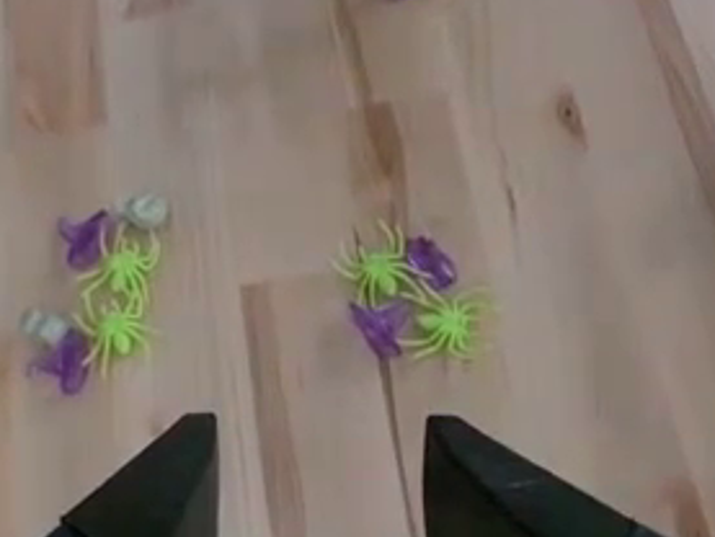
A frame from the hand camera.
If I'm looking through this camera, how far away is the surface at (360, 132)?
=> around 318mm
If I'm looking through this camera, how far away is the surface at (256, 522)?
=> around 263mm
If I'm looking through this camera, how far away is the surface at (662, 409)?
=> around 272mm
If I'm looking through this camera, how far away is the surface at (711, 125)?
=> around 311mm
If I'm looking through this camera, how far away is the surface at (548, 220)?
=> around 300mm
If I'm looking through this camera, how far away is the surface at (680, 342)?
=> around 280mm
